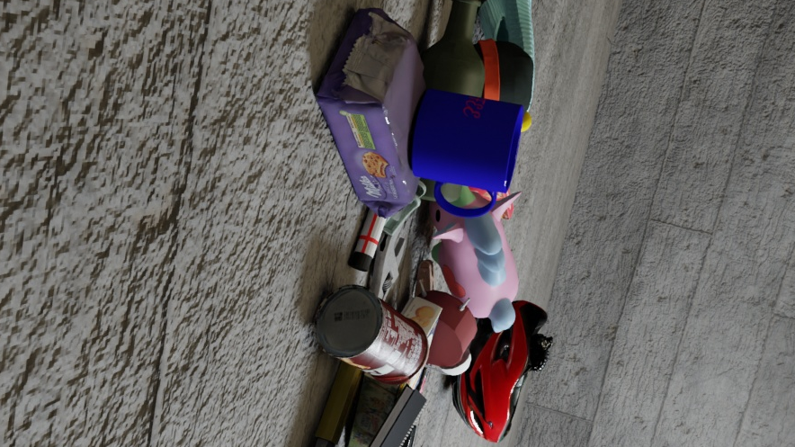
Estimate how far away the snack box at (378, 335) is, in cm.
79.4
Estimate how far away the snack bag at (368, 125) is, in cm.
72.4
